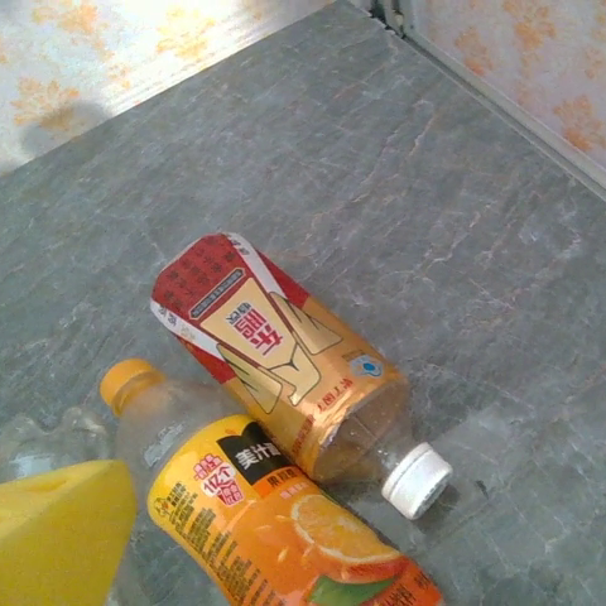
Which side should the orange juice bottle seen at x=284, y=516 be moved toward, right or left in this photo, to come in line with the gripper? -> right
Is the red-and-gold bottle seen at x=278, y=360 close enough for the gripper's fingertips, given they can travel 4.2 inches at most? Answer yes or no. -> no
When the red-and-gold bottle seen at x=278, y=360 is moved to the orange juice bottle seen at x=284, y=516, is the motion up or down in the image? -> down
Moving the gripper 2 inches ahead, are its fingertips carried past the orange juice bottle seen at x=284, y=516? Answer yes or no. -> no
